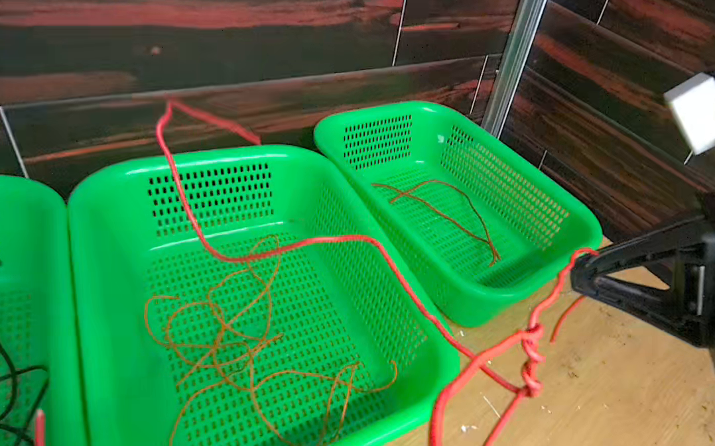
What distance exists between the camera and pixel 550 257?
0.601 m

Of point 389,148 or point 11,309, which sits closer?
point 11,309

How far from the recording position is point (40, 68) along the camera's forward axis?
1.533 ft

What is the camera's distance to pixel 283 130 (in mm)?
648

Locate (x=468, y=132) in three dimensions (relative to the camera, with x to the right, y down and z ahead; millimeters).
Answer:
(185, -136, 705)

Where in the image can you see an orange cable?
(221, 346)

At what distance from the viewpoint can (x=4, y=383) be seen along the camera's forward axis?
42.6 centimetres

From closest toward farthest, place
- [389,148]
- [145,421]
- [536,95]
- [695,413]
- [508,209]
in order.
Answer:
1. [145,421]
2. [695,413]
3. [508,209]
4. [389,148]
5. [536,95]

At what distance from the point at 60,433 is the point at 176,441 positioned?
4.21 inches

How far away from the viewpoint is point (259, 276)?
0.544m

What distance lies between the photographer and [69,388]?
0.332 m

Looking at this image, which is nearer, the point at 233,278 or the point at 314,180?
the point at 233,278

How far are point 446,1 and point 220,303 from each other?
510mm

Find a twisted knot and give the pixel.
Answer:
(532, 353)

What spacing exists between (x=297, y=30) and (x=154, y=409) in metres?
0.415

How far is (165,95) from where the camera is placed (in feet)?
1.765

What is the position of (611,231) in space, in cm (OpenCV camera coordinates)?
(45.7, 1.4, 73.8)

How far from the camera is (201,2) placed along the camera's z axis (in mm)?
498

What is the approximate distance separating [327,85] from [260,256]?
249 millimetres
